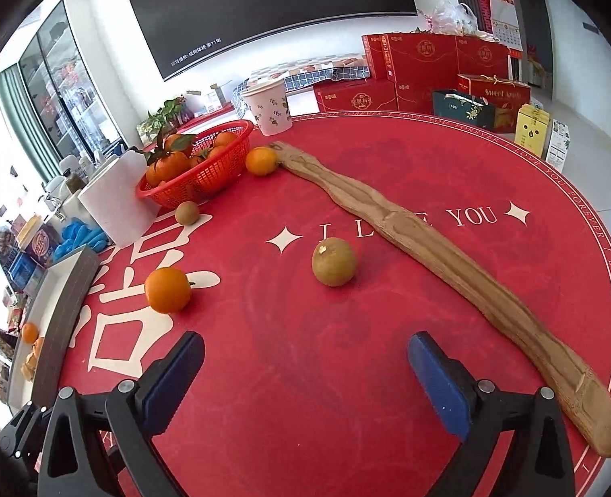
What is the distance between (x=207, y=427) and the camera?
0.339 feet

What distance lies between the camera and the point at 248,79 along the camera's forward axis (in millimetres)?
1372

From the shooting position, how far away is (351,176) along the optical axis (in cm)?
22.2

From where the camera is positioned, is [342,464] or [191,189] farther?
[191,189]

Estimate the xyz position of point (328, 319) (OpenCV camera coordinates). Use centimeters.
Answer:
(1.3, 3.9, 13.4)

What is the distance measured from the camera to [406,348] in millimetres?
110

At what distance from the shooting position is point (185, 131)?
1.456 meters

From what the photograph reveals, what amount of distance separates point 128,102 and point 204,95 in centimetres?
80.4

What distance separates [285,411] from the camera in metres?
0.104

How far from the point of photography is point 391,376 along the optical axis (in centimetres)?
10.3

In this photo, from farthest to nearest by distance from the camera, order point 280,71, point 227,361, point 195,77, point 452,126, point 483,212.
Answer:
1. point 195,77
2. point 280,71
3. point 452,126
4. point 483,212
5. point 227,361

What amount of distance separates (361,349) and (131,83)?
2363 mm

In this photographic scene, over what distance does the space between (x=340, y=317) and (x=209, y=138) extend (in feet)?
1.087

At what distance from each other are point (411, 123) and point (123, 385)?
0.372 metres

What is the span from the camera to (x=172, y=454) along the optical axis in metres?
0.092

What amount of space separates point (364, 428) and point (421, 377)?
0.035 m

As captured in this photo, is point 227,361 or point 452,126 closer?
point 227,361

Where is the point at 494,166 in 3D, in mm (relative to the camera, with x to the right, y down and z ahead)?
(189, -85, 186)

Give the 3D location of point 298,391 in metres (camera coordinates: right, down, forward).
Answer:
(-0.003, 0.071, 0.110)

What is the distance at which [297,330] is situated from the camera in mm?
134

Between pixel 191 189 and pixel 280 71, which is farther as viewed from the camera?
pixel 280 71

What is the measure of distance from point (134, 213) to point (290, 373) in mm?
269

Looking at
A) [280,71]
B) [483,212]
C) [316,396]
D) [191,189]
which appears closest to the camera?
[316,396]
